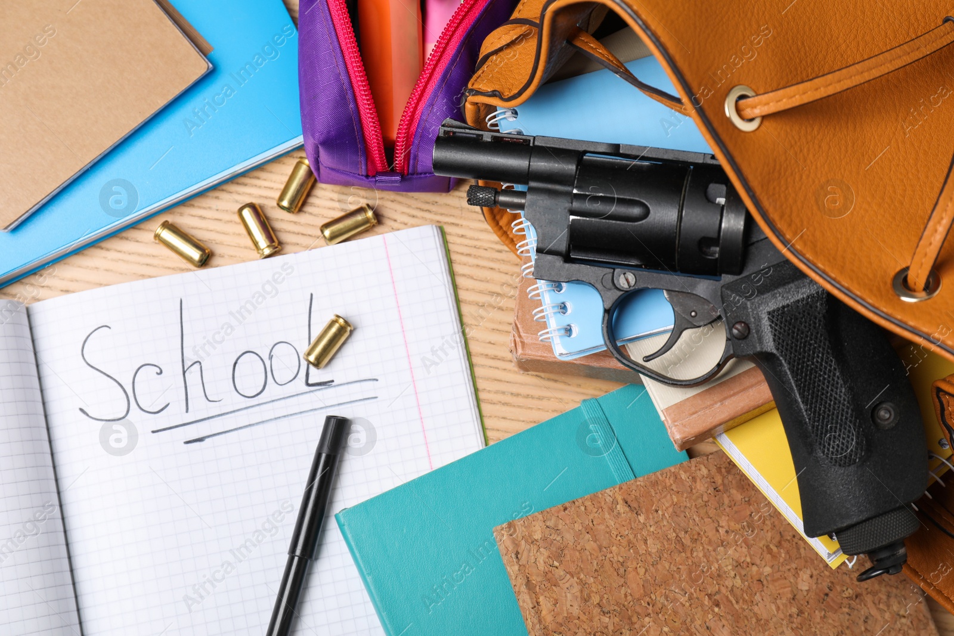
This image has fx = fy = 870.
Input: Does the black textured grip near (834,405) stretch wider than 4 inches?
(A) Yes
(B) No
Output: (B) No
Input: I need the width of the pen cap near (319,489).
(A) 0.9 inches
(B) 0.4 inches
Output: (B) 0.4 inches
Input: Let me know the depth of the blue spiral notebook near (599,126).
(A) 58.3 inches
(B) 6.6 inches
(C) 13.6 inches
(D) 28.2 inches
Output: (C) 13.6 inches
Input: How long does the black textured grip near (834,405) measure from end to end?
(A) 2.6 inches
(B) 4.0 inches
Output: (B) 4.0 inches
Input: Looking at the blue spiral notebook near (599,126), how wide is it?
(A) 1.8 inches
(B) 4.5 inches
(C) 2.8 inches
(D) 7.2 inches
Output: (B) 4.5 inches
